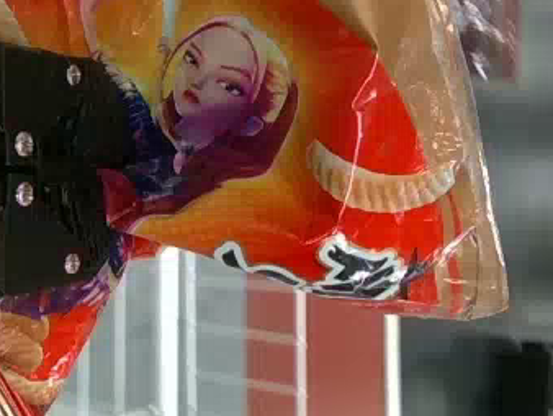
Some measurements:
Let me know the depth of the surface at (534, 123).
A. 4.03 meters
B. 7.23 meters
A.
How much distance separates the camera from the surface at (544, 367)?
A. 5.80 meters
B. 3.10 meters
B.
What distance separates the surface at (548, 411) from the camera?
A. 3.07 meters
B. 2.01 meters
A.
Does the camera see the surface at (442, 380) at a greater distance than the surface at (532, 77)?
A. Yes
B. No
B.
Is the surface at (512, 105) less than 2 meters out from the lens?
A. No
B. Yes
A.
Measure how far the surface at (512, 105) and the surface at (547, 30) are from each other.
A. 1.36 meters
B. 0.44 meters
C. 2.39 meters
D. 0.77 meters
D.
